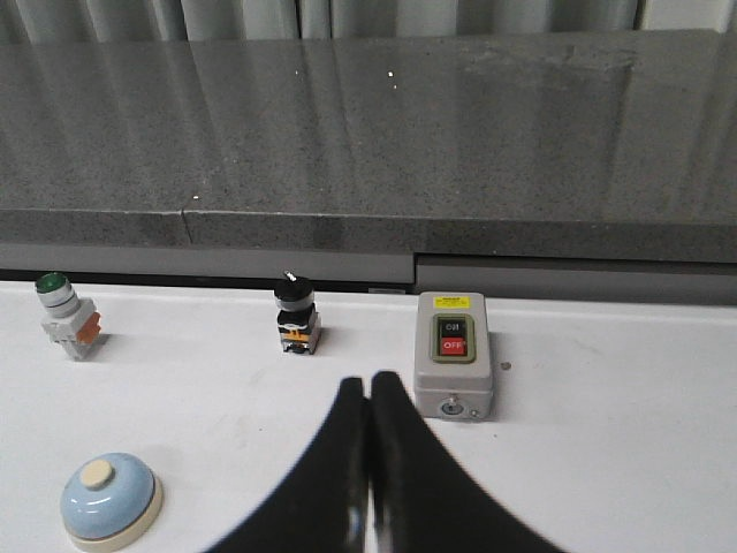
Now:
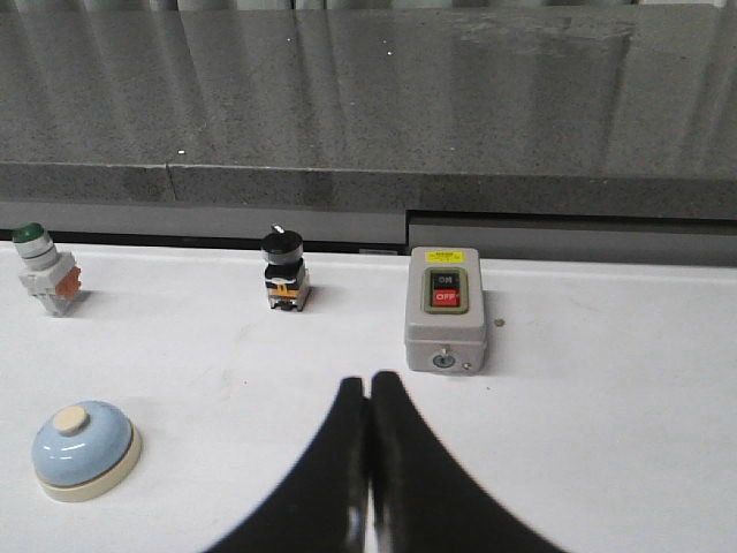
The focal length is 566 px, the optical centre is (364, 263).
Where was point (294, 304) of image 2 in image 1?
[306, 348]
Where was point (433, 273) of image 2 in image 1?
[440, 320]
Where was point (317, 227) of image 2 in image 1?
[326, 267]
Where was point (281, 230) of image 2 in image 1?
[293, 278]
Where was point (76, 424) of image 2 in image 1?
[102, 479]
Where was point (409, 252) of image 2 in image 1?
[417, 293]
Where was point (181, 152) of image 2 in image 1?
[195, 197]
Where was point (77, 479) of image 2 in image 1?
[104, 533]
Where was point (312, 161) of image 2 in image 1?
[322, 206]
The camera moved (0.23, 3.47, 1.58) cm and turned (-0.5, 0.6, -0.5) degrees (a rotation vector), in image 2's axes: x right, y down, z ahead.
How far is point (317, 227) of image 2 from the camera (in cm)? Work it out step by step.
Match in image 1: (326, 267)
Lens distortion: small
Without the rotation = (326, 267) rotated by (0.5, -0.6, 0.5) degrees = (320, 262)
Parallax in y = 262 - 227 = 35 px
Pixels from centre = 262 - 263 = -1 px
Depth = (focal length * move down - pixels from centre * move ahead) / parallax = (566 * 3.47 - (-1) * 1.58) / 35 = (1964.02 - (-1.58)) / 35 = 1965.6 / 35 = 56.2 cm
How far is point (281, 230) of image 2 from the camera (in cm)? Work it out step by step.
Match in image 1: (293, 278)
Lens distortion: small
Without the rotation = (293, 278) rotated by (0.5, -0.6, 0.5) degrees = (287, 272)
Parallax in y = 272 - 230 = 42 px
Pixels from centre = 272 - 263 = 9 px
Depth = (focal length * move down - pixels from centre * move ahead) / parallax = (566 * 3.47 - 9 * 1.58) / 42 = (1964.02 - 14.22) / 42 = 1949.8 / 42 = 46.4 cm
